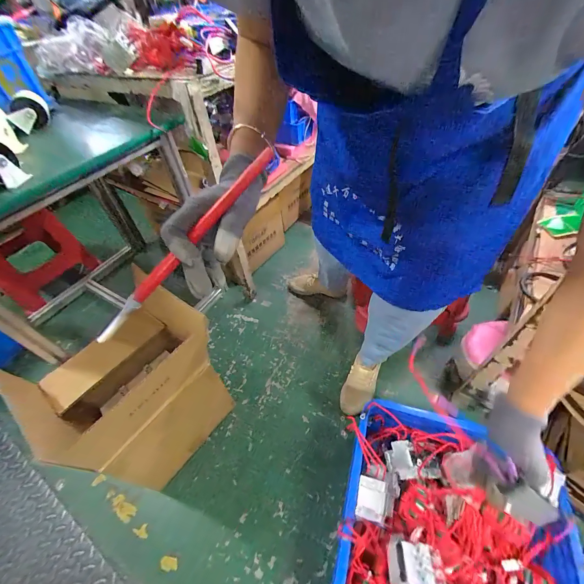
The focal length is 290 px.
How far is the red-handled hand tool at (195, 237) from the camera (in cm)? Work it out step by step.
Opposite edges: (273, 151), (96, 341)
Physical size across the line of sight ~ 27.7 cm
Size in the image = sqrt((273 - 96)**2 + (341 - 151)**2) = 260 px
Depth = focal length * physical size / size in the image = 290 * 27.7 / 260 = 30.9 cm
